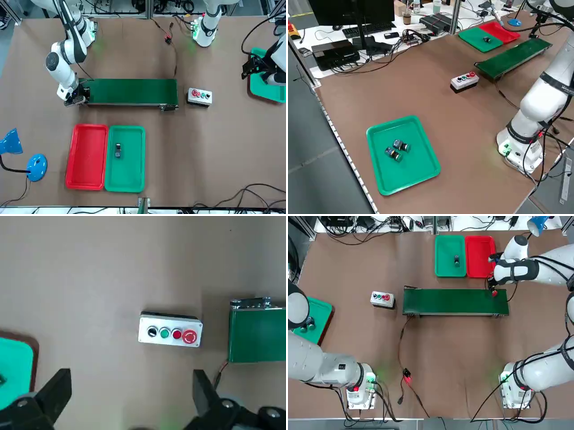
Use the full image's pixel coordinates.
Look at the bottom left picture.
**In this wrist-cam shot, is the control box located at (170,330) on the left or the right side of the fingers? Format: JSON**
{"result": "right"}

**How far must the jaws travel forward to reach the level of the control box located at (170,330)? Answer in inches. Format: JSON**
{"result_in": 15.6}

